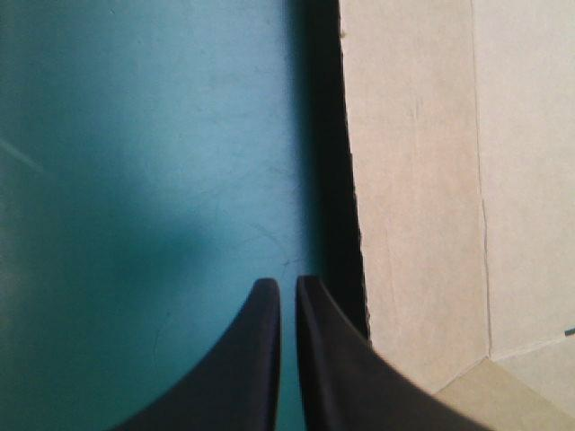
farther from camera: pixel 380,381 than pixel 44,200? No.
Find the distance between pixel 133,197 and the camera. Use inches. About 7.5 inches.
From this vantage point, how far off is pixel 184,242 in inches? About 7.8 inches.
